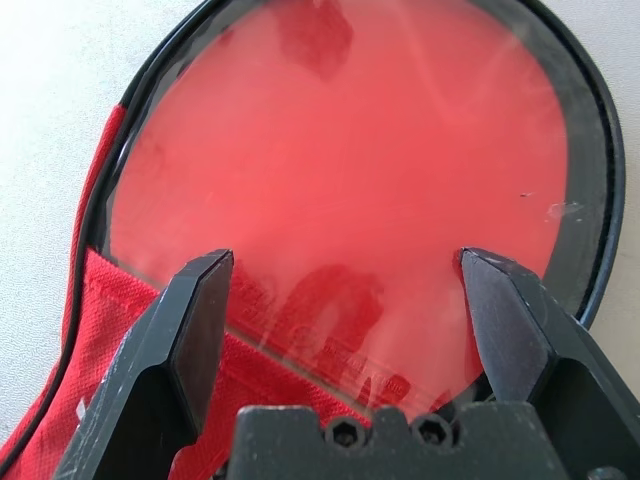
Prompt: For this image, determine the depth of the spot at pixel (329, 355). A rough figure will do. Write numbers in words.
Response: Thirteen centimetres.

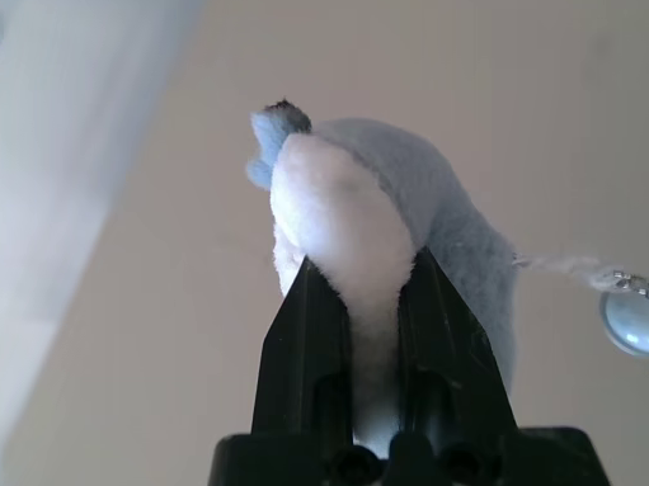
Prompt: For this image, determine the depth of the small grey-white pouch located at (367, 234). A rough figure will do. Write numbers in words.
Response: Eleven centimetres.

